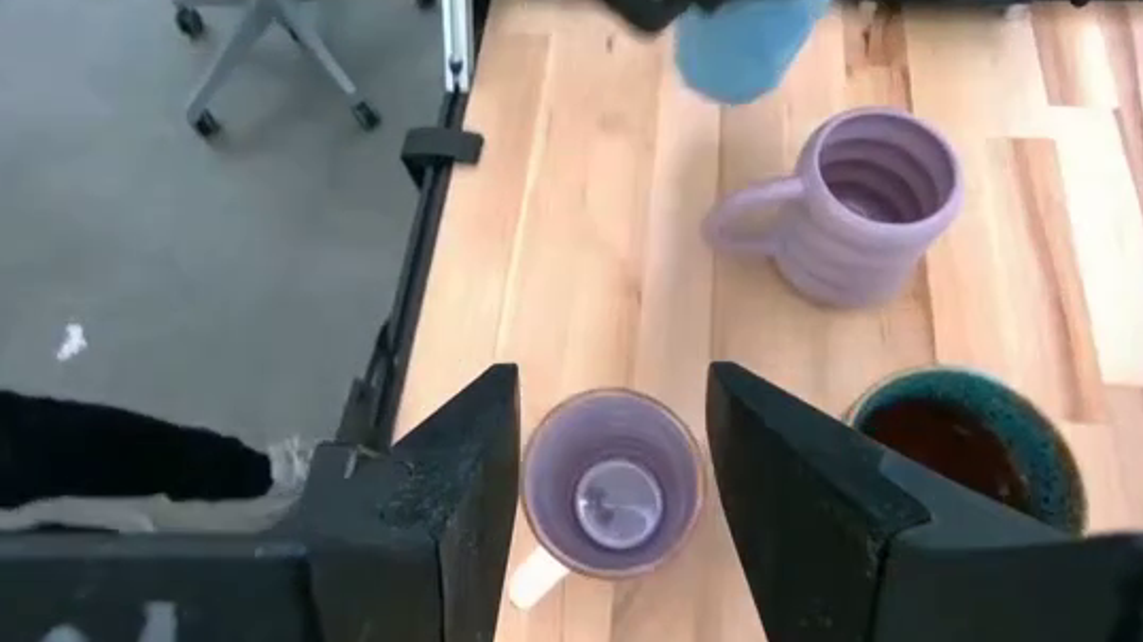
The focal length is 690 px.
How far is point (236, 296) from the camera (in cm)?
144.0
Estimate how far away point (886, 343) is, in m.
0.43
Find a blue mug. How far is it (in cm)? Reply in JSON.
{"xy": [753, 30], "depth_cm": 37.2}
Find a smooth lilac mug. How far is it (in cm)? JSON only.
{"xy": [610, 485], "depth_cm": 40.5}
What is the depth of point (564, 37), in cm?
56.8
